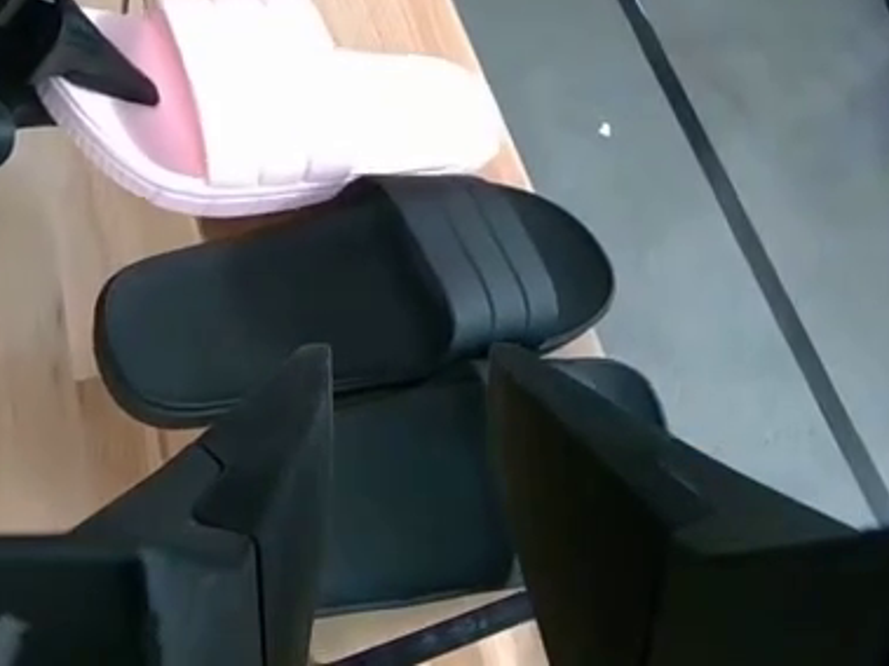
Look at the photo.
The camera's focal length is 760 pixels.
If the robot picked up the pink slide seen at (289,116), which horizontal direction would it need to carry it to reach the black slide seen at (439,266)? Right
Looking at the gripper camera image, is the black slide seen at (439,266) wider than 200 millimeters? No
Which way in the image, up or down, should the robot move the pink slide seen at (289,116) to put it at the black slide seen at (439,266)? Down
